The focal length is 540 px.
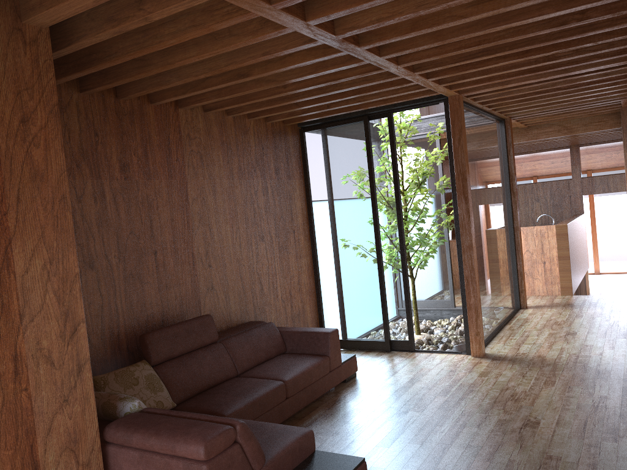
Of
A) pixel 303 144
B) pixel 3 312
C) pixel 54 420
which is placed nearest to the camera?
pixel 3 312

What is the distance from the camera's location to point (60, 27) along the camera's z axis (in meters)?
2.54

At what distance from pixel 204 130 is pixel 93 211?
124 cm

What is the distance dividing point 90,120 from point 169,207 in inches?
31.9

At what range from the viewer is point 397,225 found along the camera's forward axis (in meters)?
5.14

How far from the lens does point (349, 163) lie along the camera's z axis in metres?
5.28

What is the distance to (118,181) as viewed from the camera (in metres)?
3.56

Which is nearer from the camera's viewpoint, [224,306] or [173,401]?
[173,401]

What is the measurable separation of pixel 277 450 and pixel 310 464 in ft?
0.67

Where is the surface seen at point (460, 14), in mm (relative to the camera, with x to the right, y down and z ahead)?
(689, -1115, 2705)

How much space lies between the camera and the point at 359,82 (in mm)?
3926

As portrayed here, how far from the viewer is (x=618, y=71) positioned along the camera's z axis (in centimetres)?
449

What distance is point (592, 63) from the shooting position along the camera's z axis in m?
4.13

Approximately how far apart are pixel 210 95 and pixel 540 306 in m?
4.74

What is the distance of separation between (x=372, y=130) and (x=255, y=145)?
1.15 meters

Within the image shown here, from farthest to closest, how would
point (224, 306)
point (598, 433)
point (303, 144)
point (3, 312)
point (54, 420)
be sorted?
point (303, 144)
point (224, 306)
point (598, 433)
point (54, 420)
point (3, 312)

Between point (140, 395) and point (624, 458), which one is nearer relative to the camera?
point (624, 458)

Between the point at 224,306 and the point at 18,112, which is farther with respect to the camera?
the point at 224,306

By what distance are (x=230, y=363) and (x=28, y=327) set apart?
1873 mm

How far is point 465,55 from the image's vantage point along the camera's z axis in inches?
139

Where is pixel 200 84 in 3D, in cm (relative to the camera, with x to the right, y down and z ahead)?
(-81, -102, 359)

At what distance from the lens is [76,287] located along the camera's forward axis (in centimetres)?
232

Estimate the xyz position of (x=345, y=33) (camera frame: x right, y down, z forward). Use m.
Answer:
(0.11, -1.03, 2.74)
